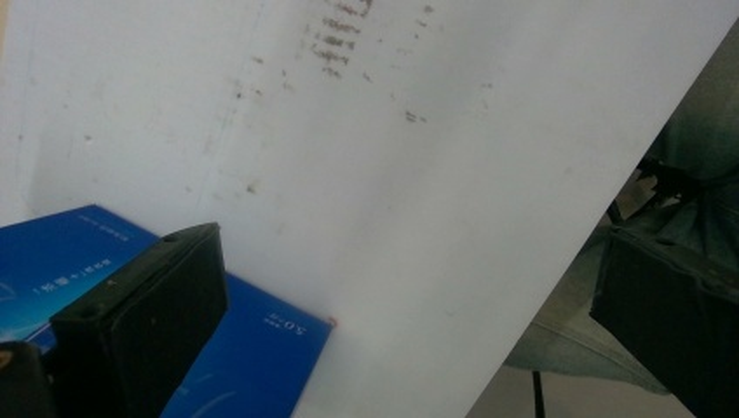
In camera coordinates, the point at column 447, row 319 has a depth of 32.0cm.
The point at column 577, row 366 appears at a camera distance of 40.4cm.
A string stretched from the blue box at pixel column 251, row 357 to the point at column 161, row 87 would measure 22.8cm.
